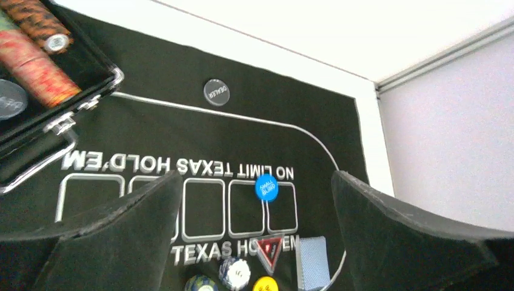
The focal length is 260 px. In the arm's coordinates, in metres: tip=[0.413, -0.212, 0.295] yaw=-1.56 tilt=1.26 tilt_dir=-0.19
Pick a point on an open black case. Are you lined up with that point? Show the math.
Open black case: at (73, 100)
Where the gripper would land if it went straight down: (152, 211)
Error right in the picture ≈ -0.120 m
Error up in the picture ≈ 0.128 m
Picture right, in the arm's axes = (cos(yaw), sin(yaw)) = (cos(-1.56), sin(-1.56)) = (0.011, -1.000)
Picture up, in the arm's axes = (-sin(yaw), cos(yaw)) = (1.000, 0.011)
Move = error right × picture right + error up × picture up = -0.120 × (0.011, -1.000) + 0.128 × (1.000, 0.011) = (0.127, 0.121) m
New position = tip + move = (0.413, -0.212) + (0.127, 0.121) = (0.540, -0.091) m
Distance to move = √(0.127² + 0.121²) = 0.175 m
Lined up (within 0.02 m)? 0.175 ≥ 0.02, so no
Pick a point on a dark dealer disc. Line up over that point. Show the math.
Dark dealer disc: at (216, 92)
Where the gripper would land if it went straight down: (152, 211)
Error right in the picture ≈ 0.088 m
Error up in the picture ≈ 0.222 m
Picture right, in the arm's axes = (cos(yaw), sin(yaw)) = (cos(-1.56), sin(-1.56)) = (0.011, -1.000)
Picture up, in the arm's axes = (-sin(yaw), cos(yaw)) = (1.000, 0.011)
Move = error right × picture right + error up × picture up = 0.088 × (0.011, -1.000) + 0.222 × (1.000, 0.011) = (0.223, -0.086) m
New position = tip + move = (0.413, -0.212) + (0.223, -0.086) = (0.636, -0.298) m
Distance to move = √(0.223² + (-0.086)²) = 0.239 m
Lined up to begin with (within 0.02 m)? 0.239 ≥ 0.02, so no
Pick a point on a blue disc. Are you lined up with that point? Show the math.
Blue disc: at (265, 187)
Where the gripper would land if it went straight down: (152, 211)
Error right in the picture ≈ 0.198 m
Error up in the picture ≈ 0.051 m
Picture right, in the arm's axes = (cos(yaw), sin(yaw)) = (cos(-1.56), sin(-1.56)) = (0.011, -1.000)
Picture up, in the arm's axes = (-sin(yaw), cos(yaw)) = (1.000, 0.011)
Move = error right × picture right + error up × picture up = 0.198 × (0.011, -1.000) + 0.051 × (1.000, 0.011) = (0.053, -0.197) m
New position = tip + move = (0.413, -0.212) + (0.053, -0.197) = (0.466, -0.409) m
Distance to move = √(0.053² + (-0.197)²) = 0.204 m
Lined up (within 0.02 m)? 0.204 ≥ 0.02, so no
